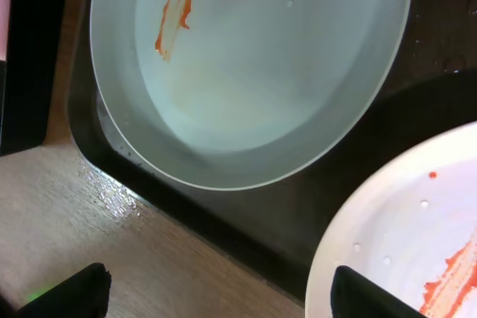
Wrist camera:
<question>Would the tray at column 452, row 85 remain out ahead of the end effector after it moves 1 inch forward? Write 1 for yes and 0 for no.</question>
<answer>1</answer>
<question>how much to nudge the hand left or right for the tray at column 452, row 85
Give it in inches.</question>
<answer>right by 4.3 inches</answer>
<question>What's the image-vertical offset of the tray at column 452, row 85 from the gripper's line in the wrist camera (inches)?</question>
<answer>up by 1.9 inches</answer>
